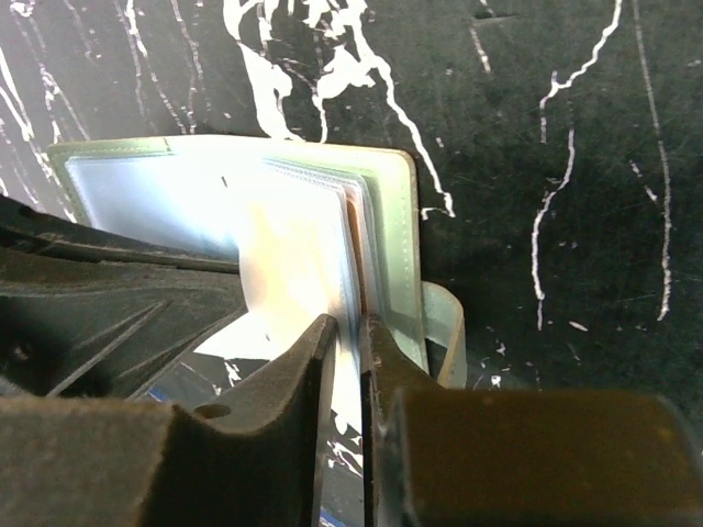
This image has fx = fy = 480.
Along the viewing direction, how far away is pixel (391,118), in inches? Digits only.
=> 4.9
Between pixel (123,294) and pixel (640,224), what's closest to the camera?
=> pixel (640,224)
How far is pixel (576,221) from where the picture was taken, in inches? Digits only.
=> 4.2
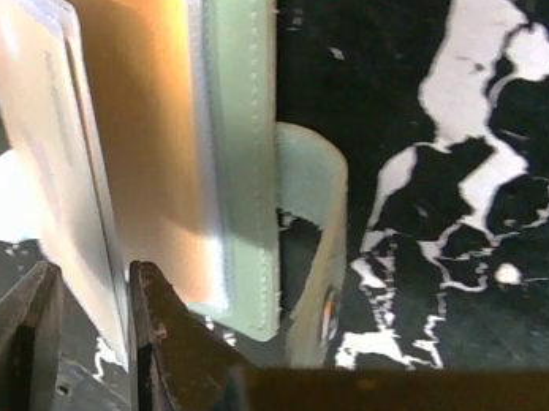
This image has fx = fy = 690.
Along the viewing direction, how far away is pixel (380,82), in inches? Digits only.
=> 4.9
Between pixel (451,343) and pixel (244,15), what's closest to the camera?
=> pixel (244,15)
How far is pixel (274,335) from where the picture was taken, in inches? Digits only.
=> 7.0
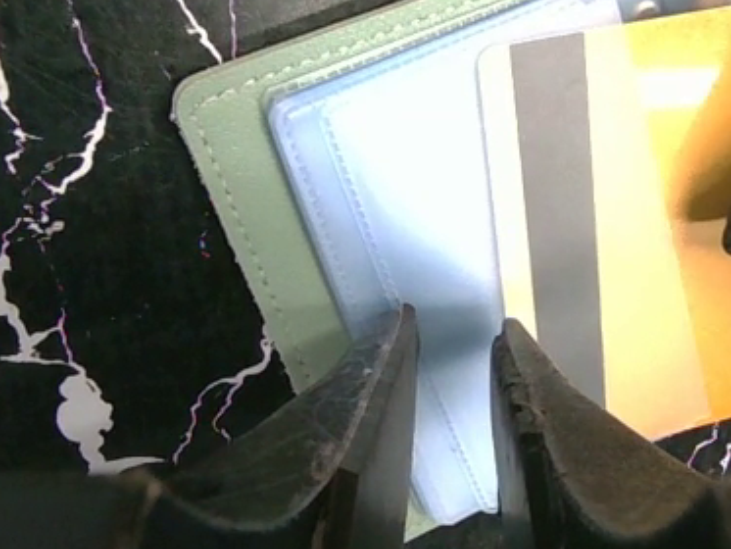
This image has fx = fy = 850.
Along the viewing direction, how far away is pixel (285,34), in inches? Digits only.
=> 5.2
Between pixel (171,112) and pixel (265,342), what's closest to the camera?
=> pixel (171,112)
How far is pixel (394,234) from where the picture was taken, in inches? Digits only.
=> 5.7
